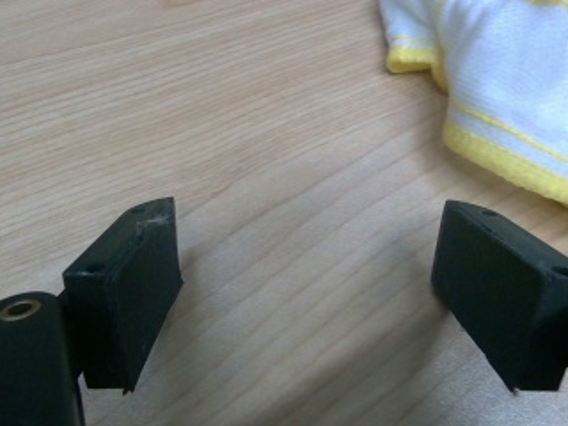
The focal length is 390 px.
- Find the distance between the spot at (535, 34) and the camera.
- About 0.113 m.
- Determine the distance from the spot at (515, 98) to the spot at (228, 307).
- My estimate is 0.098 m.
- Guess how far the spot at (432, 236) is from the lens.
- About 0.111 m from the camera.
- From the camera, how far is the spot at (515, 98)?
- I'd say 0.109 m.
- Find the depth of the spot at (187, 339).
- About 0.096 m from the camera.
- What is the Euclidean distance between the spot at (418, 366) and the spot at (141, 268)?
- Around 0.069 m, point to point.
